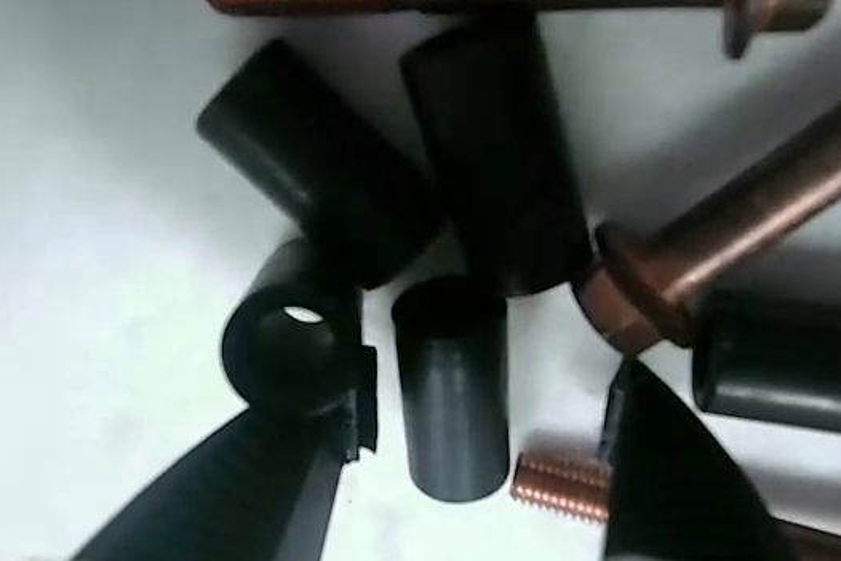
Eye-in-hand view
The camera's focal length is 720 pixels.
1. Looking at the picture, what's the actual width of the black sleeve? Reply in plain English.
Just about 1.6 centimeters.
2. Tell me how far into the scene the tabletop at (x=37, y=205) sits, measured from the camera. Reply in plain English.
It's 12.6 centimeters away.
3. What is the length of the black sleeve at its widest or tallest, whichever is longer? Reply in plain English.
I'd put the black sleeve at 3.8 centimeters.
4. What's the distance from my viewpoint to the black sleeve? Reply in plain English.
The camera is 10.7 centimeters from the black sleeve.
